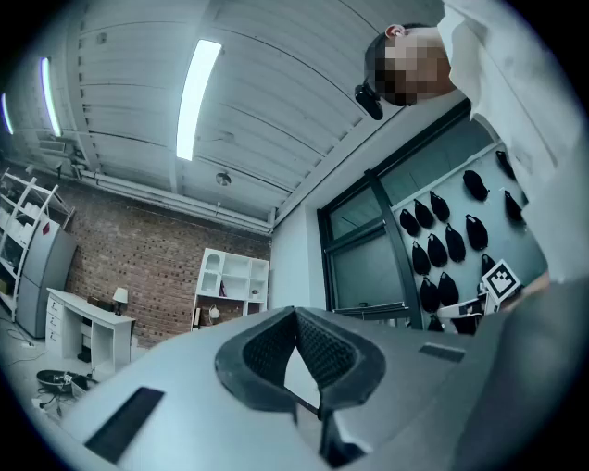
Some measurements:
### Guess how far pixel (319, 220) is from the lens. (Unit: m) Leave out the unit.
2.095

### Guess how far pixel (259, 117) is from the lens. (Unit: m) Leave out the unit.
1.230

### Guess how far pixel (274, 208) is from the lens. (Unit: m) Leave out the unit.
2.621

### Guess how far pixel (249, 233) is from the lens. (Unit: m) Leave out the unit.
2.660

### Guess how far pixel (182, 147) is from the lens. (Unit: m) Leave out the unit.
1.077

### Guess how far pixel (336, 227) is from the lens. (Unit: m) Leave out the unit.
2.001

